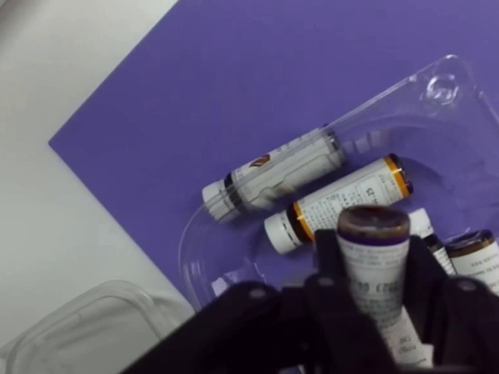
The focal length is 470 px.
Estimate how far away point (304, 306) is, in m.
0.123
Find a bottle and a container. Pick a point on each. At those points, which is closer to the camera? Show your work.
Bottle: pixel (376, 185), depth ≈ 23.6 cm
Container: pixel (429, 121), depth ≈ 19.8 cm
Depths: 19.8 < 23.6
Answer: container
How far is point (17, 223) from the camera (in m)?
0.298
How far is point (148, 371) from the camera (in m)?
0.092
